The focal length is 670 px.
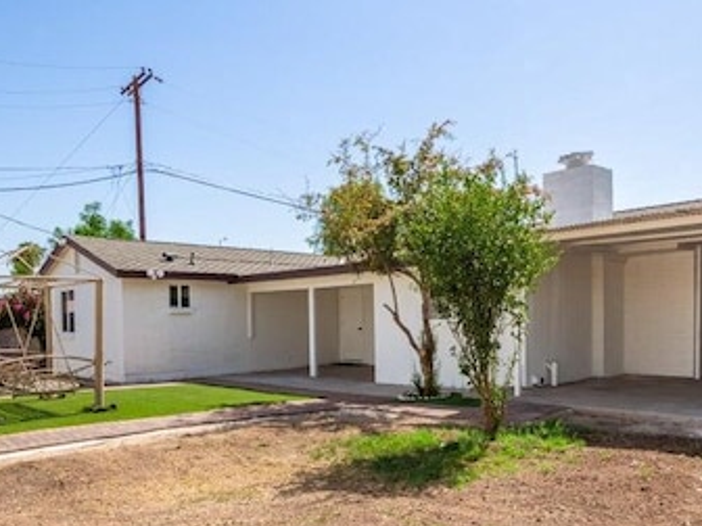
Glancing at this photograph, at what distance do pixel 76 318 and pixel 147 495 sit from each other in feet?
44.3

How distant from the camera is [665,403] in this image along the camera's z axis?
422 inches

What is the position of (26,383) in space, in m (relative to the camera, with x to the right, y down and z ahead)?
(-5.97, 2.22, 12.03)

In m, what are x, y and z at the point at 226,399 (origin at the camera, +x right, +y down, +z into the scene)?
(-2.35, 2.59, 12.46)

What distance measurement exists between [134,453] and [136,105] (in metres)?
20.2

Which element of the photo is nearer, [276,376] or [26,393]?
[26,393]

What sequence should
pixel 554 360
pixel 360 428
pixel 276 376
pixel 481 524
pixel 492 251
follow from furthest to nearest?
1. pixel 276 376
2. pixel 554 360
3. pixel 360 428
4. pixel 492 251
5. pixel 481 524

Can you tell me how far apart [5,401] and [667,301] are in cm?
1375

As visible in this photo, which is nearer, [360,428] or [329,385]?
[360,428]

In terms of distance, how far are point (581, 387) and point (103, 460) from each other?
904cm

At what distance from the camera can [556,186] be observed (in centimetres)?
1701

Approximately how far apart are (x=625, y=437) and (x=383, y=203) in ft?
18.1

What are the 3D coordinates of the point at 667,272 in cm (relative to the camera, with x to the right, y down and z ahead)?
(682, 24, 1487)

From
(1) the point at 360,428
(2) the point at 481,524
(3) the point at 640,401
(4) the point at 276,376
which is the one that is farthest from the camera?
(4) the point at 276,376

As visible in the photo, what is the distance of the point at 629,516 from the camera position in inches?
204

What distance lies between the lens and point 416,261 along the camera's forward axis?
866 centimetres

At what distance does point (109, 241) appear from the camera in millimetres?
18691

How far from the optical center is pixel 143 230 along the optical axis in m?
24.2

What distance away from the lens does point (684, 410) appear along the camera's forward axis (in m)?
10.1

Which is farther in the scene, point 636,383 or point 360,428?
point 636,383

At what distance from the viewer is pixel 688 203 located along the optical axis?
20.1 metres

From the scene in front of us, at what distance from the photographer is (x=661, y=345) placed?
14973mm

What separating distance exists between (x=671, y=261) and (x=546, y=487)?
1036cm
